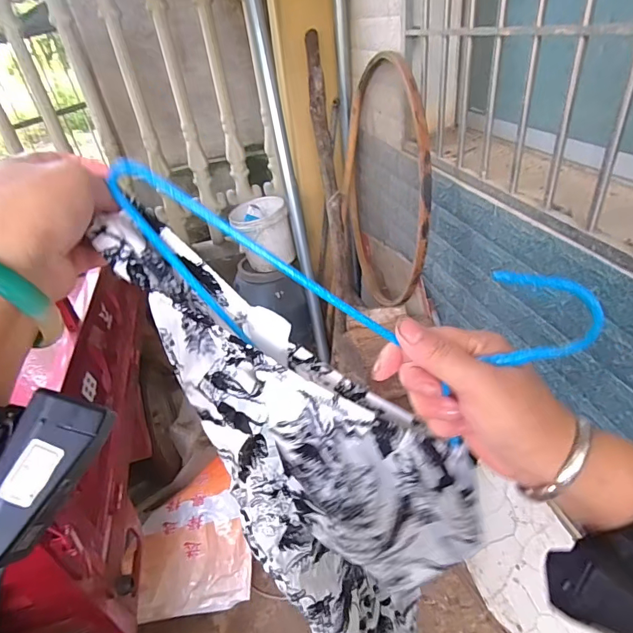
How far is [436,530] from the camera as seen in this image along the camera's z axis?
0.383 metres

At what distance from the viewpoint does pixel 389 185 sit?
162.9cm

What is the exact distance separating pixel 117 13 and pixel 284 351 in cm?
184.6

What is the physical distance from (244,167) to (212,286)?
1848 mm

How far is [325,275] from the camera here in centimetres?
217.8

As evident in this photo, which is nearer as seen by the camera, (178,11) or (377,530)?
(377,530)

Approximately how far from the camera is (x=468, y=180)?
1118 mm

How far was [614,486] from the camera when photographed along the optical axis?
221 millimetres

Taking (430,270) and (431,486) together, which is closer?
(431,486)

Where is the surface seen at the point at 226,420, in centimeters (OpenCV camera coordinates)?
(-7.3, 8.4, 34.5)

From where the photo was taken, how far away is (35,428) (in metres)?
0.178

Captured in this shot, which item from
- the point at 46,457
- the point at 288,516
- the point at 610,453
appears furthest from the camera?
the point at 288,516

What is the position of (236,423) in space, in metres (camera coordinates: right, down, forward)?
(-0.065, 0.087, 0.346)

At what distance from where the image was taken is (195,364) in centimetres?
31.6

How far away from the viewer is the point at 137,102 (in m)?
1.727

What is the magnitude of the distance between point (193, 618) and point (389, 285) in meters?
1.368

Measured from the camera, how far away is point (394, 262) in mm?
1697

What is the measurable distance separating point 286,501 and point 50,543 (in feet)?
1.698

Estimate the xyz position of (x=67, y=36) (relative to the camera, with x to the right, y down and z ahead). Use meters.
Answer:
(-0.931, -1.050, 1.593)

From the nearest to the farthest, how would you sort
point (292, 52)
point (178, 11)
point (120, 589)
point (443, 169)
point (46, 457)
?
point (46, 457)
point (120, 589)
point (443, 169)
point (292, 52)
point (178, 11)

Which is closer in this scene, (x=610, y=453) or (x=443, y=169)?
(x=610, y=453)

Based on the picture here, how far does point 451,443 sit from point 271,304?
5.329 ft

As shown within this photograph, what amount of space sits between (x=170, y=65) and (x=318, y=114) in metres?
0.635
